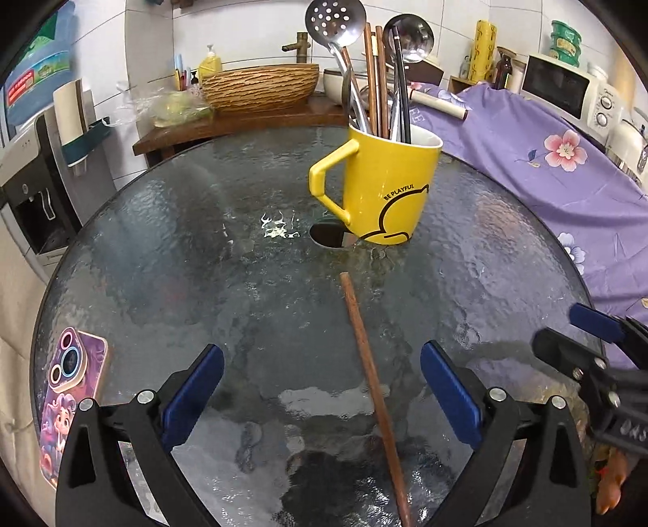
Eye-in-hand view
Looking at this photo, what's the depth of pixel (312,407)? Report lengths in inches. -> About 5.4 inches.
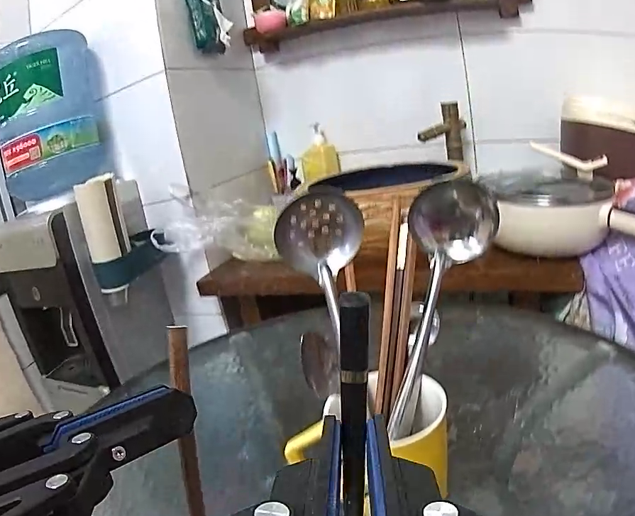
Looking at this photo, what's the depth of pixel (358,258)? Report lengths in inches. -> About 34.2 inches.
